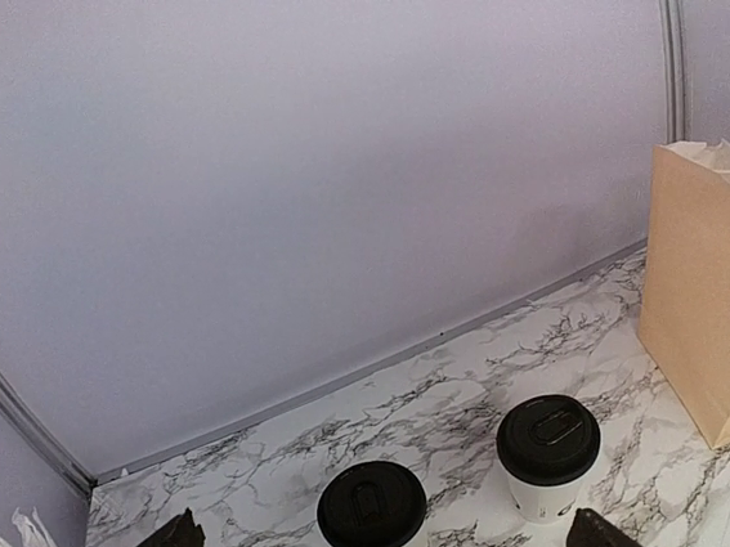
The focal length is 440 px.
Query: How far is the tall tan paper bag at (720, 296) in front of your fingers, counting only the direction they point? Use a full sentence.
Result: The tall tan paper bag at (720, 296) lies ahead of the gripper tips, along the gripper axis, by 24.7 centimetres.
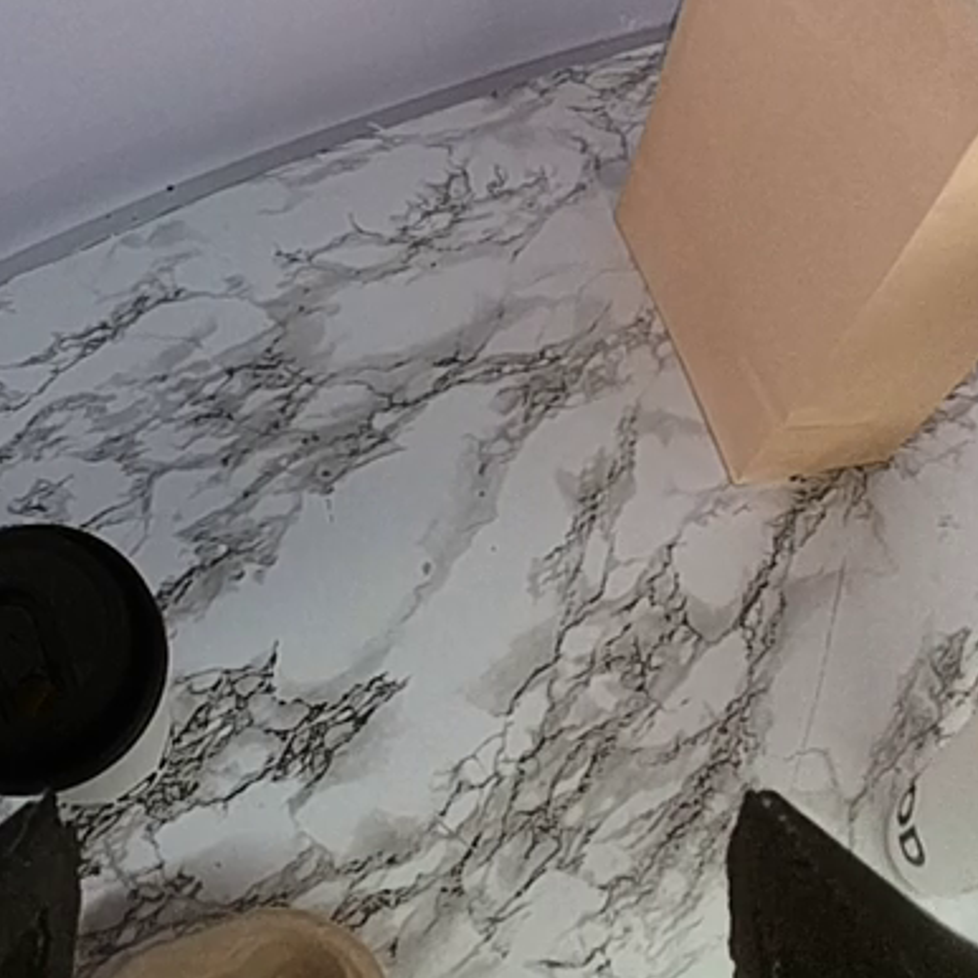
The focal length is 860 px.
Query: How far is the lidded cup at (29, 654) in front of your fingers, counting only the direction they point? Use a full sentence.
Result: The lidded cup at (29, 654) lies ahead of the gripper tips, along the gripper axis, by 11.5 centimetres.
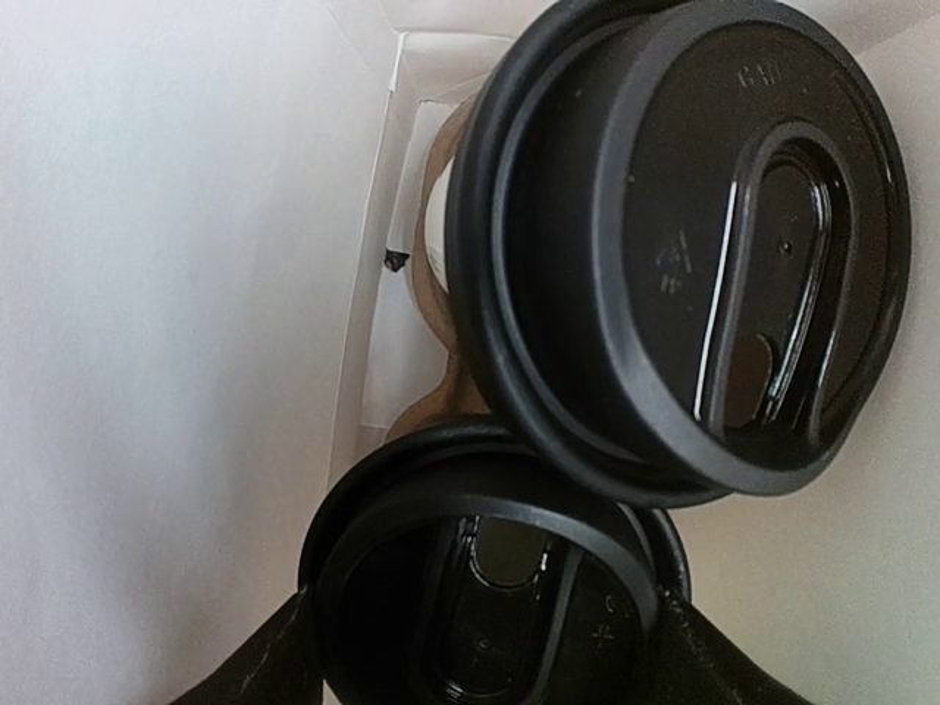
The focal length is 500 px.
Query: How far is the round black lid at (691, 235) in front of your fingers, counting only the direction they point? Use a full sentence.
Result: The round black lid at (691, 235) lies ahead of the gripper tips, along the gripper axis, by 1.7 centimetres.
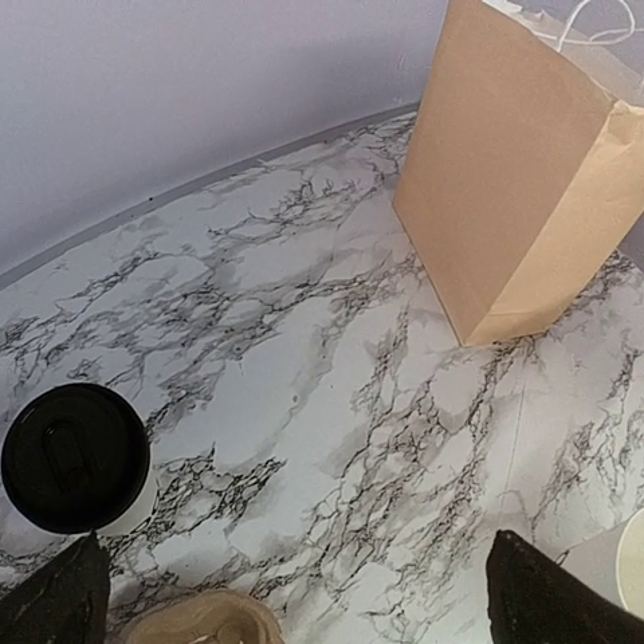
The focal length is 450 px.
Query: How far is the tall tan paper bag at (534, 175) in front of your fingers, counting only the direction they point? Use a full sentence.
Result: The tall tan paper bag at (534, 175) lies ahead of the gripper tips, along the gripper axis, by 24.3 centimetres.
